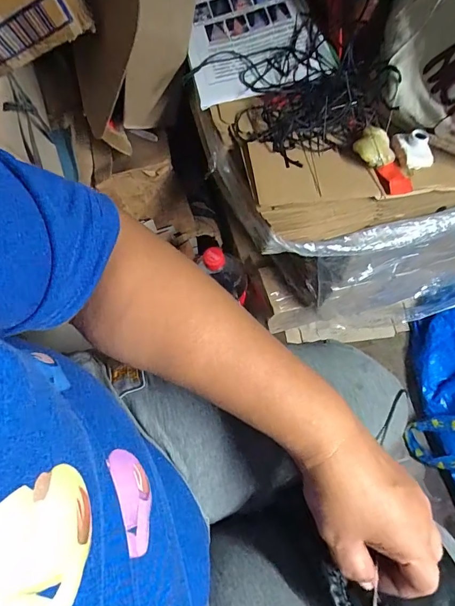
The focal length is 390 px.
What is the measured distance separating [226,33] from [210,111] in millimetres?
115

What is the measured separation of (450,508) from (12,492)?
2.528ft

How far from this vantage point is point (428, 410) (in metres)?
0.720

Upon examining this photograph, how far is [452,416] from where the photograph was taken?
0.693m

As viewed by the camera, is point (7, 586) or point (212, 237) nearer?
point (7, 586)

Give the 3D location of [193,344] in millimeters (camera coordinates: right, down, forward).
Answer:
(-21, 25, 236)

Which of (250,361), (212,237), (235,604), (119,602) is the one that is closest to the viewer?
(119,602)

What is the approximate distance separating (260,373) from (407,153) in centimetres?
29.6

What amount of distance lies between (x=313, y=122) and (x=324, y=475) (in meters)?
0.347

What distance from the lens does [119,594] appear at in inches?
6.47

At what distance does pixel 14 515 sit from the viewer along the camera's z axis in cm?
13.0

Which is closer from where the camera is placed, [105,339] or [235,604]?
[105,339]

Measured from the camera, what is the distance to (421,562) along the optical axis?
0.241 m

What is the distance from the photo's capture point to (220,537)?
33.8 cm

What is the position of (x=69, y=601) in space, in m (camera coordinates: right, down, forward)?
(-0.056, 0.105, 0.137)

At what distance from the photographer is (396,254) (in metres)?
0.444

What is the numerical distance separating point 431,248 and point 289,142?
0.680ft

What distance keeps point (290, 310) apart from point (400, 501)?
397 millimetres

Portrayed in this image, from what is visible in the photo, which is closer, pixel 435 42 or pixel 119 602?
pixel 119 602

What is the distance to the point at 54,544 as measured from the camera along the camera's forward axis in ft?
0.455

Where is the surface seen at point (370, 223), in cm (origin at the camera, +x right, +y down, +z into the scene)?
(15.6, -8.6, 42.3)

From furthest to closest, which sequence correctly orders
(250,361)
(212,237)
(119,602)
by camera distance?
(212,237), (250,361), (119,602)

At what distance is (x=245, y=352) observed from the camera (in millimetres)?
244
